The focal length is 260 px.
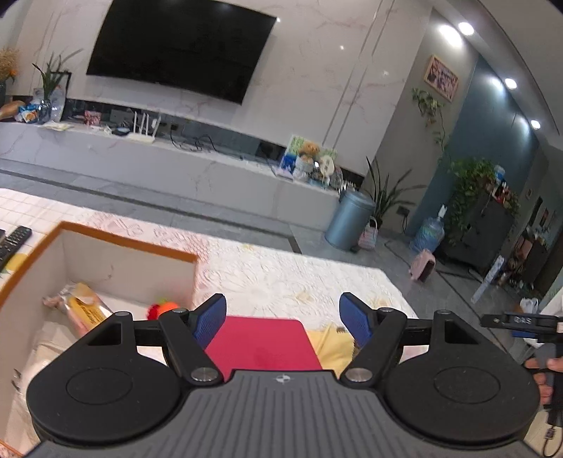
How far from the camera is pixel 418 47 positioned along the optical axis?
157.7cm

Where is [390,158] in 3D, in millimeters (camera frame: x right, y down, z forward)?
(923, -645, 2069)

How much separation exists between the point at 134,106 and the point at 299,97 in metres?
1.17

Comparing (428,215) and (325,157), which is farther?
(428,215)

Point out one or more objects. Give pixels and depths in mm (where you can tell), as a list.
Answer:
- orange-rimmed storage box (123, 242): 303 mm
- crumpled yellow cloth (333, 346): 377 mm
- flat red foam-like square (262, 340): 244 mm
- orange plush toy (165, 307)

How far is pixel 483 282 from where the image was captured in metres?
2.48

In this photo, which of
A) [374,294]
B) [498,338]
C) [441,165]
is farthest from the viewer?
[441,165]

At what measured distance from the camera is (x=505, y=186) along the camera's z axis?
216.8 centimetres

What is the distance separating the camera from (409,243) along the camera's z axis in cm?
252.8

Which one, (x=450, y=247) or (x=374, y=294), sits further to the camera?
(x=450, y=247)

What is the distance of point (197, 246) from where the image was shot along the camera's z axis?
1.795 feet

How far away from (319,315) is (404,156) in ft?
6.73

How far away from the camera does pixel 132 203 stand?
4.407 feet

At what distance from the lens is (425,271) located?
5.786 feet

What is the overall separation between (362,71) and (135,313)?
6.711ft

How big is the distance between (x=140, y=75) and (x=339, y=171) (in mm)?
1619

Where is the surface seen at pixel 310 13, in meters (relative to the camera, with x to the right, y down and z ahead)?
(0.196, -1.545, 1.359)

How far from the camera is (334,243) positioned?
1845 mm
